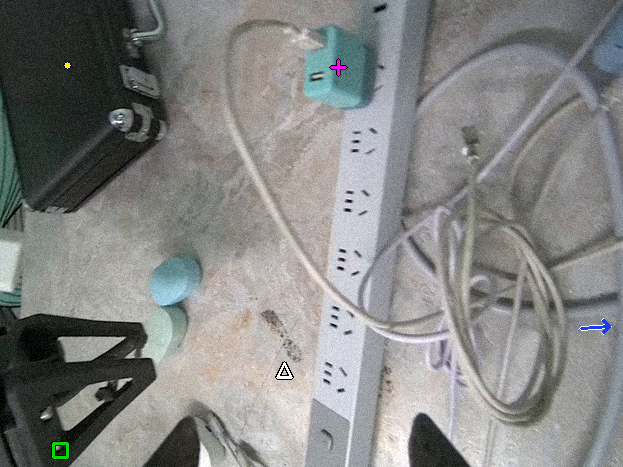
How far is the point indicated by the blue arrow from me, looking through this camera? 9.2 inches, roughly.
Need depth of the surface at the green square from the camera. Roughly 8.3 inches.
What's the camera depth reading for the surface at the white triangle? That's 13.1 inches.
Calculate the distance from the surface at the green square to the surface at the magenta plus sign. Roughly 11.0 inches in a straight line.
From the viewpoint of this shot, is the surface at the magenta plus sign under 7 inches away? nope
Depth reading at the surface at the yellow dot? 15.1 inches, roughly.
